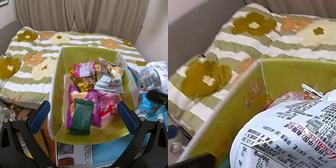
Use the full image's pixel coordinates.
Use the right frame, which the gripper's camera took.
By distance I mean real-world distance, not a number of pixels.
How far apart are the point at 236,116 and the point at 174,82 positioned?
0.727 m

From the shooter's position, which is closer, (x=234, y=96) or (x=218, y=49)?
(x=234, y=96)

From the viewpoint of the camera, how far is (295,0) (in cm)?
134.9

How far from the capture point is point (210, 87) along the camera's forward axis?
0.940 meters

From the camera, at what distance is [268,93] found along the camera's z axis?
1.390ft

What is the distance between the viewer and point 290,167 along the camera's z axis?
0.077 metres

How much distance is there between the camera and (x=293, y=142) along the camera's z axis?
74 mm

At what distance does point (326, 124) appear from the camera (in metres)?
0.074

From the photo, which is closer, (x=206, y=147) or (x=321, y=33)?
(x=206, y=147)

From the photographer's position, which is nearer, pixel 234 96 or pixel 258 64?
pixel 234 96

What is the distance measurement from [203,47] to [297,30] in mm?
649

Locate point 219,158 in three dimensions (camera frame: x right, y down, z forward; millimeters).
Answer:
(-66, 137, 327)

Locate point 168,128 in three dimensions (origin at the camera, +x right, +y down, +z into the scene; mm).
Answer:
(-120, 56, 235)

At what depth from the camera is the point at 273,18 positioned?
125.5cm

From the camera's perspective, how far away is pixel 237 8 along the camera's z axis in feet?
4.761

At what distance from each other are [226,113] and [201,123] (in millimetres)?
519

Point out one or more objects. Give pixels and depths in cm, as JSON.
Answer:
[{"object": "white bag", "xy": [309, 151], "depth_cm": 7.3}]

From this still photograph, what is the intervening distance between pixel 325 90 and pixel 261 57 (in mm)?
717
